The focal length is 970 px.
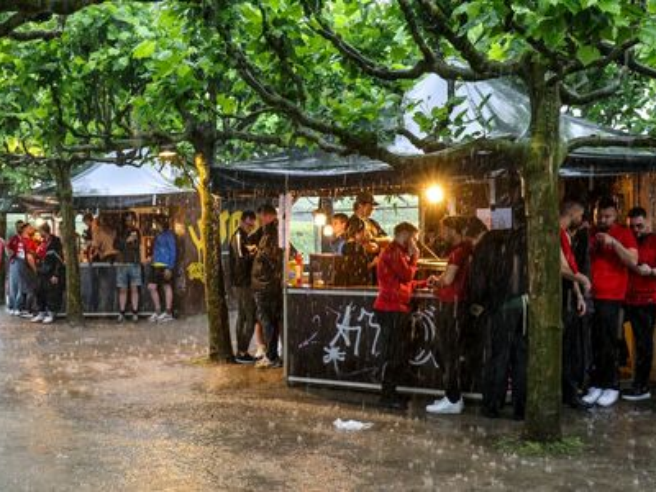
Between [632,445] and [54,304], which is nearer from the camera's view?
[632,445]

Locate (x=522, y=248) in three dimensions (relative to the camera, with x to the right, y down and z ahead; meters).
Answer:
(1.61, 0.02, 8.28)

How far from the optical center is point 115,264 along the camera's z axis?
1846 centimetres

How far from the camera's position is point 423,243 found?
13.4 metres

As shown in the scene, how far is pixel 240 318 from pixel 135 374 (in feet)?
5.38

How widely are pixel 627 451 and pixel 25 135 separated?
37.4 ft

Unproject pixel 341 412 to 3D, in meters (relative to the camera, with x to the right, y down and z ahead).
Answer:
(0.12, 1.52, 8.86)

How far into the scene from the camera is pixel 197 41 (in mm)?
9163

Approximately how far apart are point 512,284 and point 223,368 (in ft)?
14.2

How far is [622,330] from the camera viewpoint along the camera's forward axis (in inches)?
377

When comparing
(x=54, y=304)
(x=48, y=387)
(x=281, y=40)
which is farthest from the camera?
(x=54, y=304)

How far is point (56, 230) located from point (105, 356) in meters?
10.5

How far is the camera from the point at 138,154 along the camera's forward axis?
55.4ft

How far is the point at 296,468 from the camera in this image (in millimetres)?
6825

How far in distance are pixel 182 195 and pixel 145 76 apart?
7.42m

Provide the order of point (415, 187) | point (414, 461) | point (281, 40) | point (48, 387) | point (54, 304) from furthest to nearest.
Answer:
point (54, 304)
point (415, 187)
point (48, 387)
point (281, 40)
point (414, 461)

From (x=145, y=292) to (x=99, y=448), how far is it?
11.5 metres

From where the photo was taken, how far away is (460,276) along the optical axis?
28.8 ft

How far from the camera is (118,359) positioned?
487 inches

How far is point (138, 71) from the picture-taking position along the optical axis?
11214mm

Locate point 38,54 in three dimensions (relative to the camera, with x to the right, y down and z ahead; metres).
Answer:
(-3.39, -2.24, 11.05)

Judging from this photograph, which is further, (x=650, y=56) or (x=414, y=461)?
(x=650, y=56)

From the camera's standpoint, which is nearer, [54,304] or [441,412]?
[441,412]
